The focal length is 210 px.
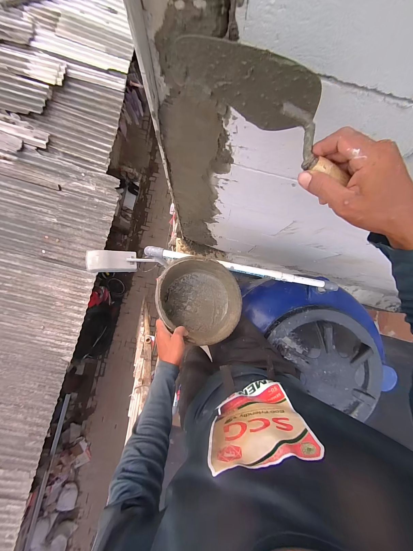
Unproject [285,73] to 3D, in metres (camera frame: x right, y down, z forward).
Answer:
(0.075, -0.193, 0.202)

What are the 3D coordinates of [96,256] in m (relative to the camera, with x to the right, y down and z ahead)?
(-0.695, -0.117, 1.327)

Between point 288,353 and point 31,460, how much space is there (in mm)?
2599

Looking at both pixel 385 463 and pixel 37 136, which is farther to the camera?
pixel 37 136

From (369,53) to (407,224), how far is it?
7.40 inches

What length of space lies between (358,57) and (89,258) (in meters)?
1.42

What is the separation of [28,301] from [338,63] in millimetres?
2631

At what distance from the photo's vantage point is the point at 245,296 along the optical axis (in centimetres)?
85.6

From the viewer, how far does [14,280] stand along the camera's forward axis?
6.602 feet

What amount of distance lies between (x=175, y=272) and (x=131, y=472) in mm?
469

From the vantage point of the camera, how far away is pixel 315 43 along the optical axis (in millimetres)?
229

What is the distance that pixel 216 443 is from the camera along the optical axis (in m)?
0.28

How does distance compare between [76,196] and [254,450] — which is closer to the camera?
[254,450]

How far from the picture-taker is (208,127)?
0.38 metres

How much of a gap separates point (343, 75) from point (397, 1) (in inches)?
2.65

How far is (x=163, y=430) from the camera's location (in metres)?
0.42

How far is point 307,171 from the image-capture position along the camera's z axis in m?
0.25

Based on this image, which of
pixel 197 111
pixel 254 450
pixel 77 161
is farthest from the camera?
pixel 77 161

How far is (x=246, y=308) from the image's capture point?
2.756ft

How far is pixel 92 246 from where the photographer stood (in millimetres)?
2160

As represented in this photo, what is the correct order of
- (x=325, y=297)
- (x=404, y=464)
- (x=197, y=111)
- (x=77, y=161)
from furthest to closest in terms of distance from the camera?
(x=77, y=161) > (x=325, y=297) > (x=197, y=111) > (x=404, y=464)

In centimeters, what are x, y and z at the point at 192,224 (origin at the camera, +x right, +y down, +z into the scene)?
(-6.5, -23.1, 95.0)

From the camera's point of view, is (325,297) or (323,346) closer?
(323,346)
